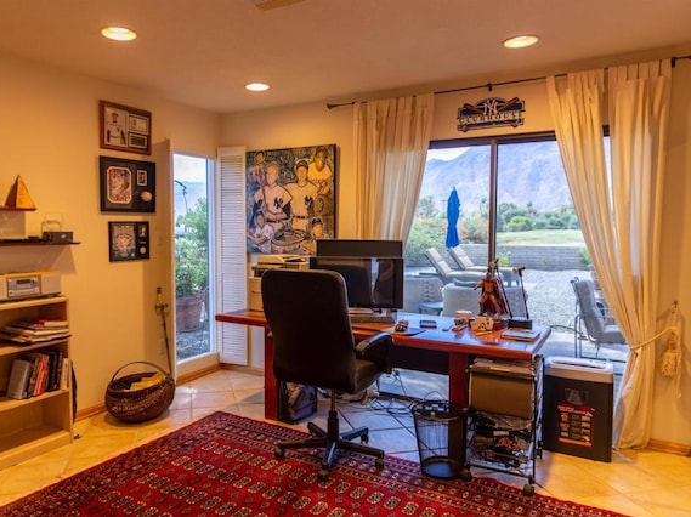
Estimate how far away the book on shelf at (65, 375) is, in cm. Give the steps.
Edge pixels: (65, 358), (65, 389)
Actual size ≈ 19.4 cm
Size in the image = 389 − 358 = 31 px
Focal length ≈ 520 px
Depth = focal length × actual size / size in the image = 520 × 19.4 / 31 = 325.4 cm
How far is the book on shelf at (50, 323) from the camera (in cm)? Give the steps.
Edge pixels: (27, 324), (68, 324)
Actual size ≈ 25.1 cm
Size in the image = 68 − 27 = 41 px
Depth = focal length × actual size / size in the image = 520 × 25.1 / 41 = 318.3 cm
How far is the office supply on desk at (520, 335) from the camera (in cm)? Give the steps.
Edge pixels: (501, 333), (538, 337)
Actual size ≈ 21.2 cm
Size in the image = √((538 − 501)² + (337 − 333)²) = 37 px
Depth = focal length × actual size / size in the image = 520 × 21.2 / 37 = 297.9 cm
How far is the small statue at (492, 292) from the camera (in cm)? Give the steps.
Edge pixels: (491, 261), (504, 315)
Actual size ≈ 34.0 cm
Size in the image = √((504 − 491)² + (315 − 261)²) = 56 px
Depth = focal length × actual size / size in the image = 520 × 34.0 / 56 = 315.7 cm
